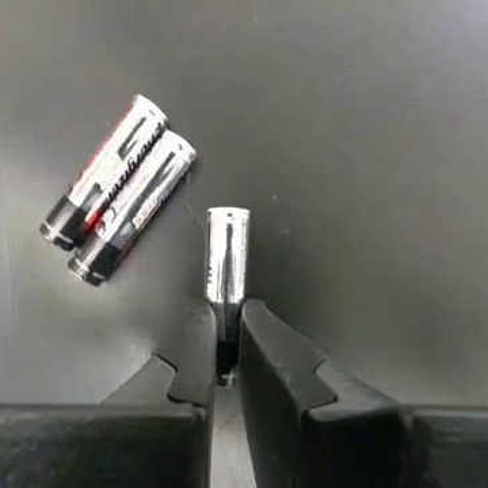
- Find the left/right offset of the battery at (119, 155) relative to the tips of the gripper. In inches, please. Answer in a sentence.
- The arm's lateral step to align the jaws with the battery at (119, 155) is 1.1 in to the left.
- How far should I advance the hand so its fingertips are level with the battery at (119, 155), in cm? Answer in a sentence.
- Only counting the approach direction, the battery at (119, 155) is forward of the fingertip plane by 1.8 cm.
